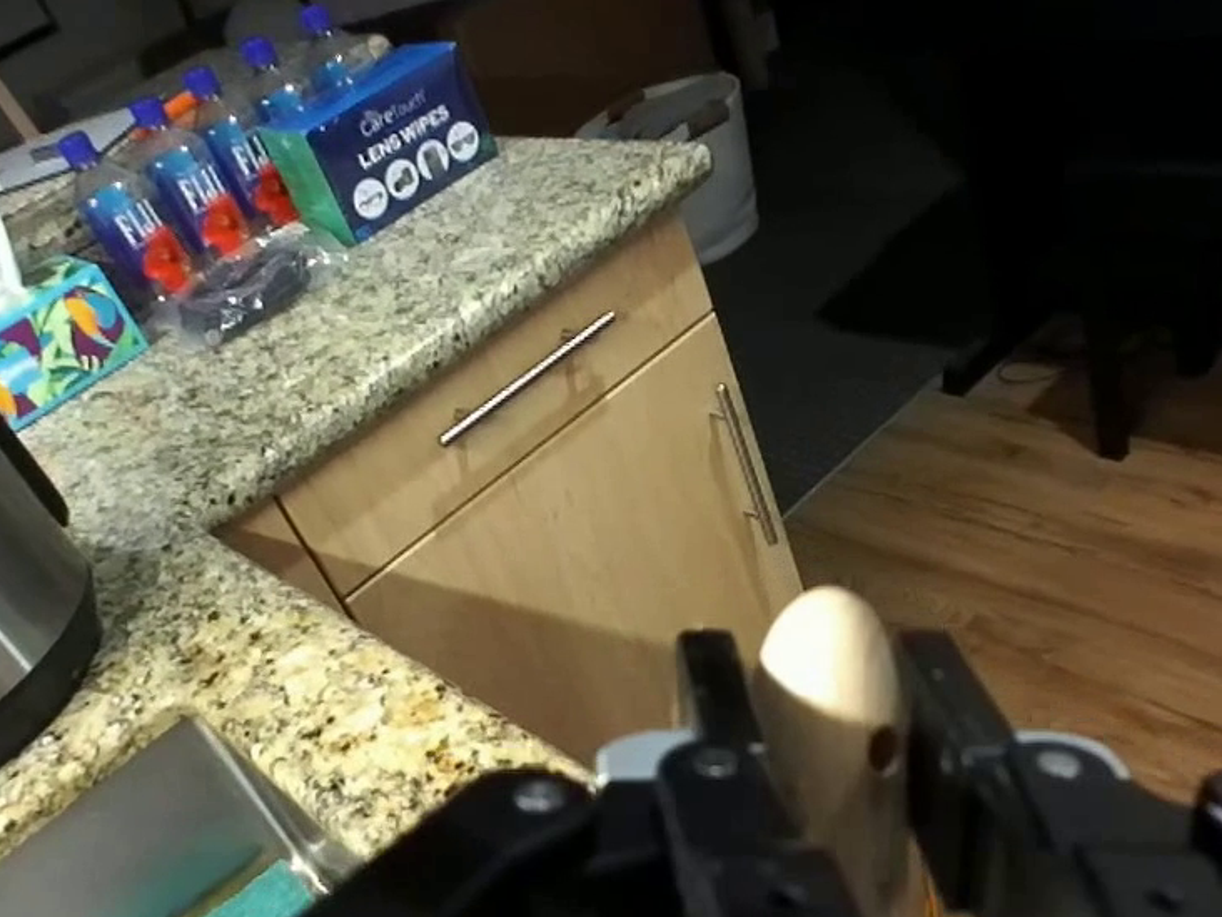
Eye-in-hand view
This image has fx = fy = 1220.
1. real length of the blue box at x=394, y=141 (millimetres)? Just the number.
200
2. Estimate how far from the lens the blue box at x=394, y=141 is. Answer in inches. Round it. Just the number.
46
